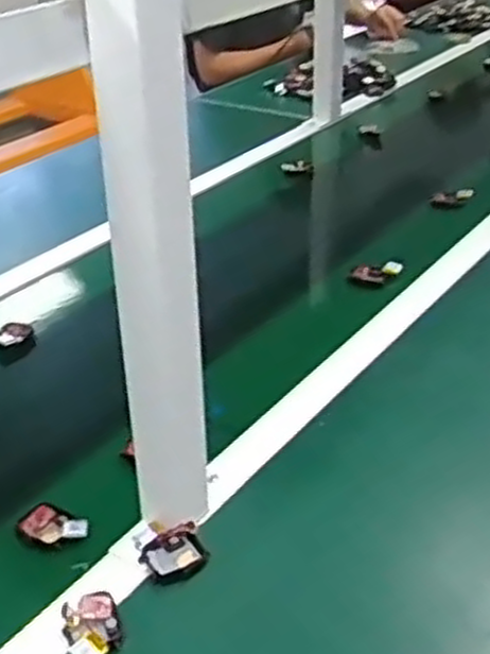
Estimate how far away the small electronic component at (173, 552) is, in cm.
63.6
